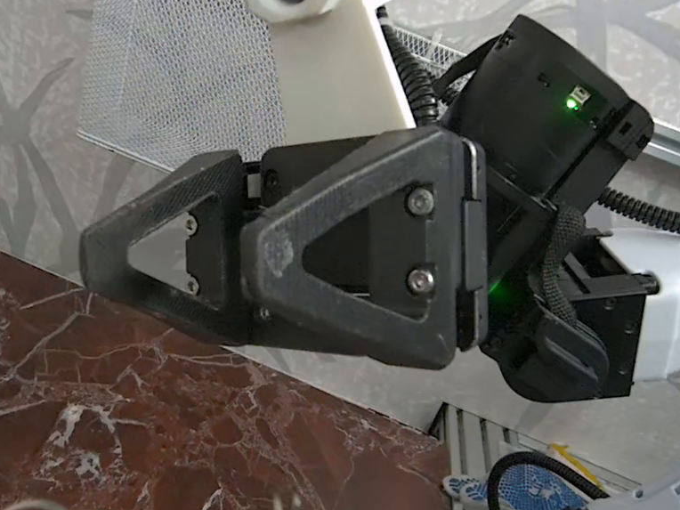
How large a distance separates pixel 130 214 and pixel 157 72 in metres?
0.508

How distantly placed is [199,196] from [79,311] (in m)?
0.533

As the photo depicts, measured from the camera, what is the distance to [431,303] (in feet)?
0.572

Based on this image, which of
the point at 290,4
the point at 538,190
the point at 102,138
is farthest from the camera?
the point at 102,138

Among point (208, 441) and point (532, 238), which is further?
point (208, 441)

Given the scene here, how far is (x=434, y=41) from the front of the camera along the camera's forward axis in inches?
23.10

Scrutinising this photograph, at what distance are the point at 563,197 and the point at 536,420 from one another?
558mm

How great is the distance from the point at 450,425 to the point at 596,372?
0.468 m

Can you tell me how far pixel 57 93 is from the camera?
678 mm

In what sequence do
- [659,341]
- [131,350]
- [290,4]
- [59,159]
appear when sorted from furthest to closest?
[59,159]
[131,350]
[659,341]
[290,4]

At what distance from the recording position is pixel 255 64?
0.614m

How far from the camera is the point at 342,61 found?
20.4 centimetres

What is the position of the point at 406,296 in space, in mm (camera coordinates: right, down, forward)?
(18, 11, 175)

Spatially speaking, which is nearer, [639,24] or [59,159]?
[639,24]

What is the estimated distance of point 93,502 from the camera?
18.72 inches

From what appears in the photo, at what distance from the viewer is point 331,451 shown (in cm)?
62.8

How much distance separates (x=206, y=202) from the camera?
207 millimetres

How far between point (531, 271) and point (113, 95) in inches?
18.04

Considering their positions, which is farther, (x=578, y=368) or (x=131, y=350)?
(x=131, y=350)

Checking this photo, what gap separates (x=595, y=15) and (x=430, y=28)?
0.150 meters

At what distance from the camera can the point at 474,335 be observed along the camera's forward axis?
19.7 cm

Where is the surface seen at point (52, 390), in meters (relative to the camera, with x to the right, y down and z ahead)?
(-0.278, 0.121, 0.551)

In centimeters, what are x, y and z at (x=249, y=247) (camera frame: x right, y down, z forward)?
(-2.0, -0.2, 12.9)
